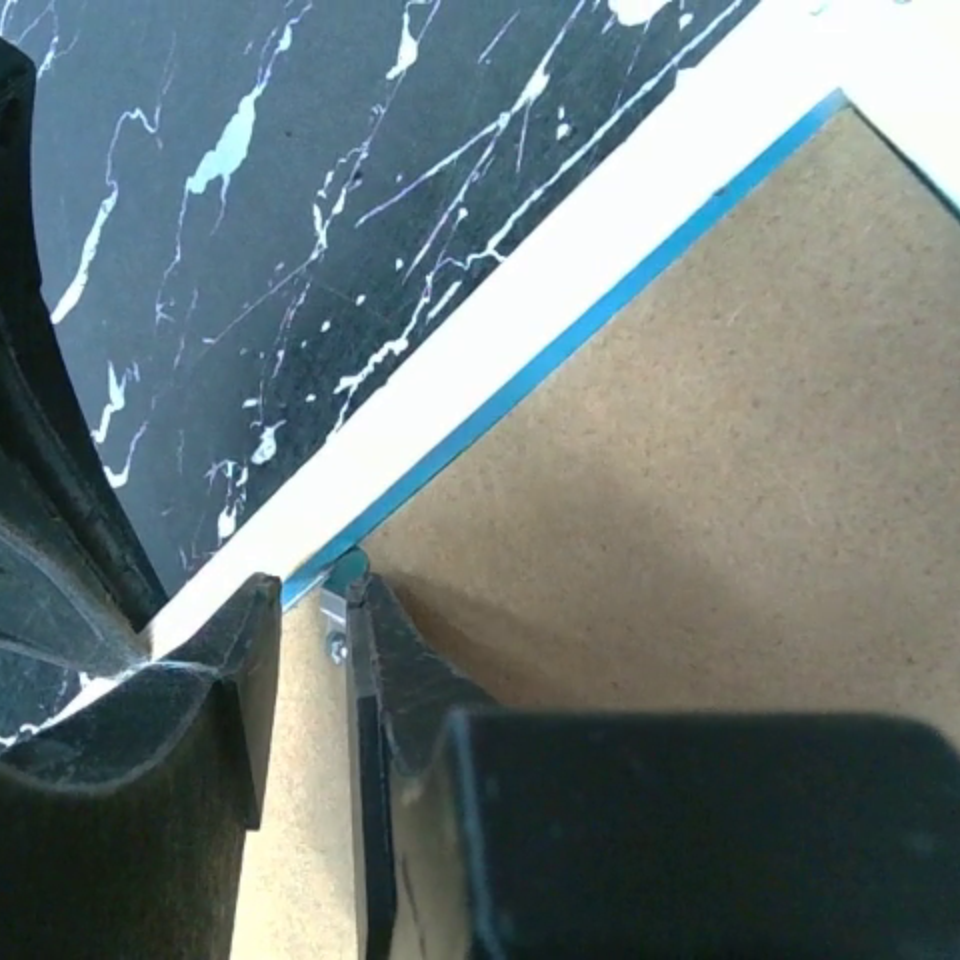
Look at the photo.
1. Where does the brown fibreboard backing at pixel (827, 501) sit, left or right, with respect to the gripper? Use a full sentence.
Relative to my fingers, the brown fibreboard backing at pixel (827, 501) is on my right.
